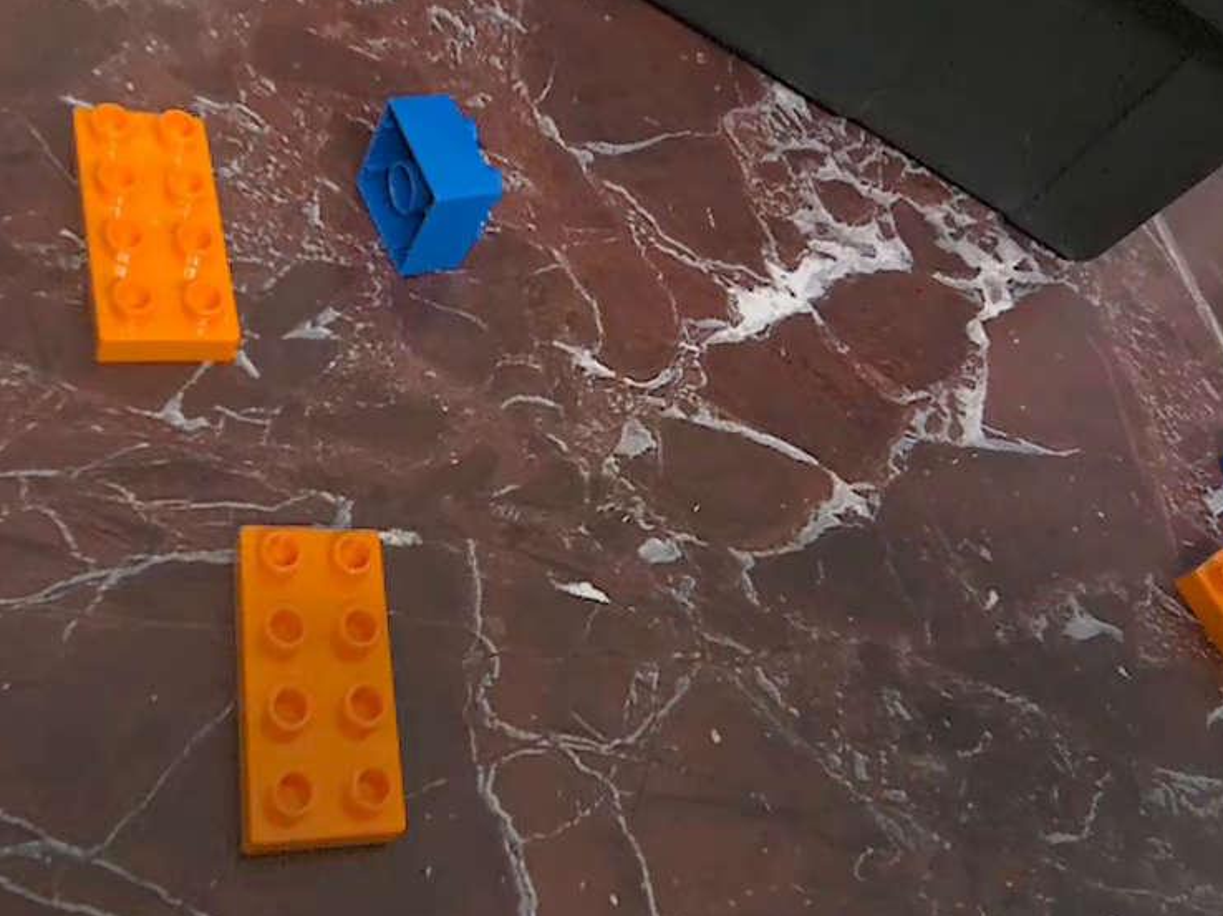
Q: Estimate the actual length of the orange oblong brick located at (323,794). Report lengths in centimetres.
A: 6.3 centimetres
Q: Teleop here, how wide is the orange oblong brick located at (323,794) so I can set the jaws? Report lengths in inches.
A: 1.2 inches
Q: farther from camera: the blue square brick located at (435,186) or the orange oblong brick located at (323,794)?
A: The blue square brick
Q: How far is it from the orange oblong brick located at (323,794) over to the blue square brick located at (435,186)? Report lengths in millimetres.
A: 141 millimetres
